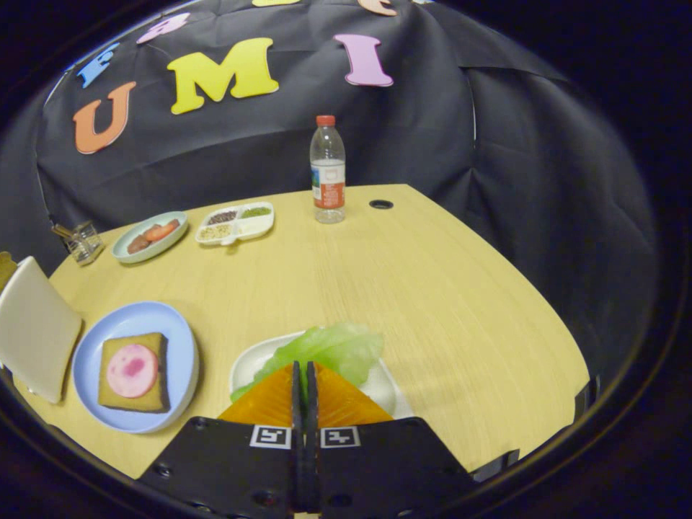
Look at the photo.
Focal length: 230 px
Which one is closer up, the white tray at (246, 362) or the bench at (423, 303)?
It's the white tray.
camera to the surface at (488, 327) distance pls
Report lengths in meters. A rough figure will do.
It's 0.23 meters away.
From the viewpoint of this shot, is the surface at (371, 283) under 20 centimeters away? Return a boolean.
false
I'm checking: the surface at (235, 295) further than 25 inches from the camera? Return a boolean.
false
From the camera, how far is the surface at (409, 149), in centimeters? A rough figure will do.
About 71 centimeters from the camera.
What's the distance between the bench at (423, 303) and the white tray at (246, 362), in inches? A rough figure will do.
They're about 8 inches apart.
